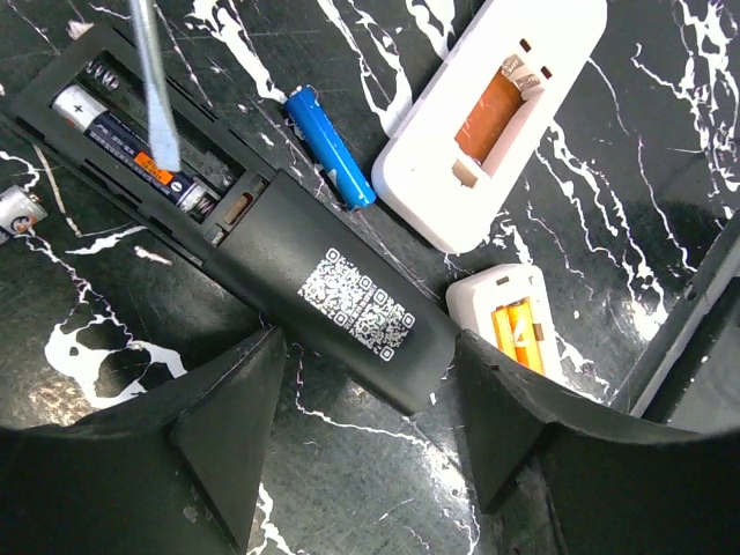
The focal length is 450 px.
> How far is the printed code at <345, 295> from where the fingertips are? Measure in cm.
1.7
> Please check if the fingers are aligned to the blue battery at <304, 109> within 3.9 centimetres.
No
> how far ahead along the gripper direction is the blue battery at <304, 109>
Measure in cm.
5.4
